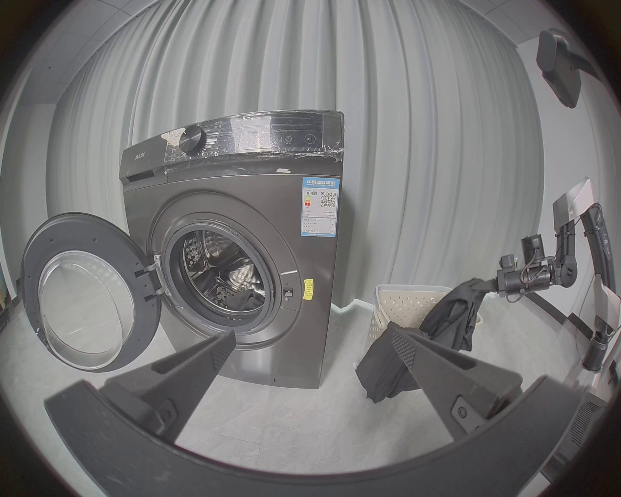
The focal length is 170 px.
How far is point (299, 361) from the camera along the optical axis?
452 millimetres

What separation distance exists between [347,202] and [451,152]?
72.1cm

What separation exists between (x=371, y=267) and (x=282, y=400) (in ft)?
2.677

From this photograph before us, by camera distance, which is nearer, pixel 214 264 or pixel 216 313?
pixel 216 313

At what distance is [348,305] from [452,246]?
2.673 feet

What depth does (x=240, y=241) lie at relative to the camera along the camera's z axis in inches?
13.27

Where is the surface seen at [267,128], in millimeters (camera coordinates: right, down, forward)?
(-77, -214, 258)

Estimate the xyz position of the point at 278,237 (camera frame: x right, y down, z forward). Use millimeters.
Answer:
(-63, -21, 330)

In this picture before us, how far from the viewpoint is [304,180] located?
0.288 m

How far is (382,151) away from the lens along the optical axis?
770 millimetres

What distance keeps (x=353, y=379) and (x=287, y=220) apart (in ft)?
2.223

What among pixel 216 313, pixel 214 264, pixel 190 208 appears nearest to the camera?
pixel 190 208

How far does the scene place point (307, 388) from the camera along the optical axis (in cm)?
51.7

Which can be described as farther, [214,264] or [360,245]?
[360,245]

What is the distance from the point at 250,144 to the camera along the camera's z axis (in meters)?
0.263

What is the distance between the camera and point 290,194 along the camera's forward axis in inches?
11.73

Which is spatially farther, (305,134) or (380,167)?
(380,167)

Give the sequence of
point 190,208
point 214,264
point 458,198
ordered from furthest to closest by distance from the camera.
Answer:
point 458,198
point 214,264
point 190,208

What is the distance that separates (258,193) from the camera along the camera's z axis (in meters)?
0.300

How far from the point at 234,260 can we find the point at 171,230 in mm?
365

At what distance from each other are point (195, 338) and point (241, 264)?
347mm

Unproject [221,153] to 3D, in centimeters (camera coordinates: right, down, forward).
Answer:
(-16.5, -17.5, 26.6)

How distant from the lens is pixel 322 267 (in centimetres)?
34.5
